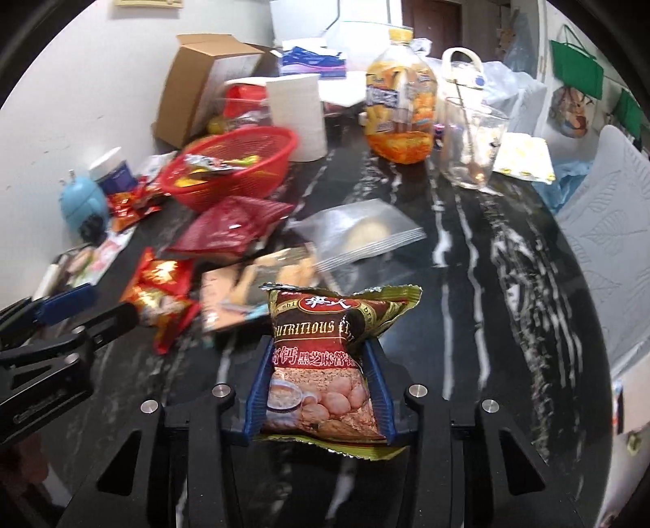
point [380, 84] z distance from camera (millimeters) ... 243
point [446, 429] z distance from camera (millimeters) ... 55
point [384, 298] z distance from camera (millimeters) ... 118
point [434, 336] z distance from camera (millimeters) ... 161
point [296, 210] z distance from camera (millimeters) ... 263
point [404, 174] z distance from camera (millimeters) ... 296
